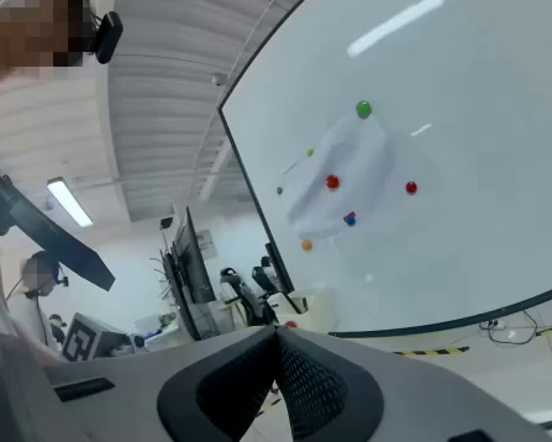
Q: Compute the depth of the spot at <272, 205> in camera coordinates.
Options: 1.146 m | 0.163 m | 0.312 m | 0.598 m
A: 0.598 m
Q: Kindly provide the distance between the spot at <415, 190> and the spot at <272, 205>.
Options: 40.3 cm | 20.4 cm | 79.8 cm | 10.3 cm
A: 40.3 cm
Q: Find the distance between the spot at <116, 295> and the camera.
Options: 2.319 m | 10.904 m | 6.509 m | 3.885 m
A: 2.319 m
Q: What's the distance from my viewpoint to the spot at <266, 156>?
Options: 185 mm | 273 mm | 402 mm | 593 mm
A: 593 mm
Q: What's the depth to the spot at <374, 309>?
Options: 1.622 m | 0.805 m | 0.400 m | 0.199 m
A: 0.400 m
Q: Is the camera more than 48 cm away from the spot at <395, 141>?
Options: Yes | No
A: No
